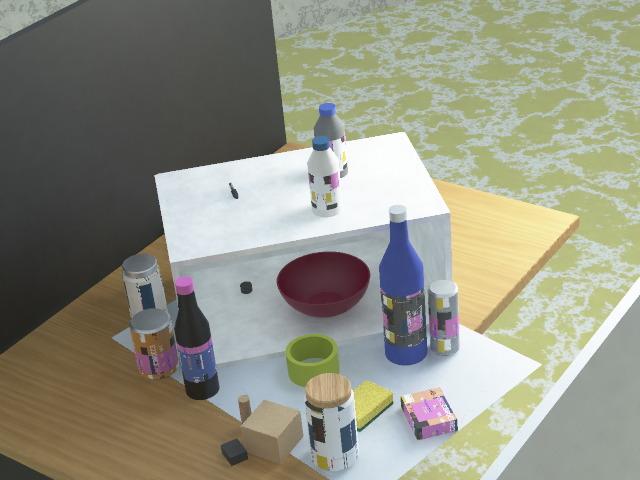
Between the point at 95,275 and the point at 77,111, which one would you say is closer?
the point at 77,111

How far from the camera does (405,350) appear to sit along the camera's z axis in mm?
2183

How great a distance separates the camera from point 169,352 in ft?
7.239

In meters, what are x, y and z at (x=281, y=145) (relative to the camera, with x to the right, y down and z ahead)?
(-0.091, -0.224, 2.957)

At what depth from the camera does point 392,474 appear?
1973 millimetres

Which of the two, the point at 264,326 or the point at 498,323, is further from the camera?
the point at 498,323

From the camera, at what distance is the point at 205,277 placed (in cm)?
246.9

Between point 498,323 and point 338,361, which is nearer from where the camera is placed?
point 338,361

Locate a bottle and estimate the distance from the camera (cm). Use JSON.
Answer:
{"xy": [402, 295], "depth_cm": 211.9}

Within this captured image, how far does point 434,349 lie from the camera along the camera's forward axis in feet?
7.257

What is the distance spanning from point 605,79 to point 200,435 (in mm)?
3444

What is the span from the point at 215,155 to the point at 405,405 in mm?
905

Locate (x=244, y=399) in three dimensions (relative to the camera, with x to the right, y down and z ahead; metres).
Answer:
(-0.125, 0.264, 2.060)

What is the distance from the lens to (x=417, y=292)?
2.127 m

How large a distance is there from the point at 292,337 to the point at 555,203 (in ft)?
7.357

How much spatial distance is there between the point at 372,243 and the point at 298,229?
1.286ft

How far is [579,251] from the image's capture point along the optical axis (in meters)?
4.062

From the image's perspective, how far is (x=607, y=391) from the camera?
2084 mm
